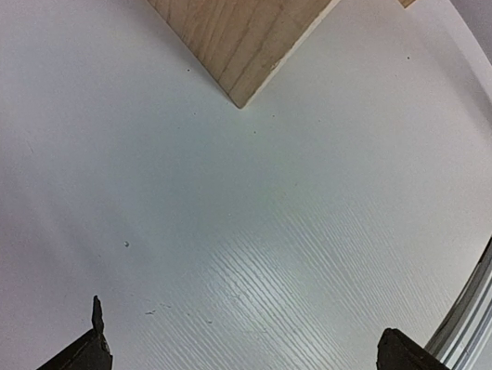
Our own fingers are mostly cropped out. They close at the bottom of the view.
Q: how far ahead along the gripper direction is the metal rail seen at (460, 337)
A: 16.4 cm
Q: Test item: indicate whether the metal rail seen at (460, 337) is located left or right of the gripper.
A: right
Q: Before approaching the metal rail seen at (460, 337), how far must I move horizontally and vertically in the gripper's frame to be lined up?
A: right 30.8 cm, down 25.5 cm
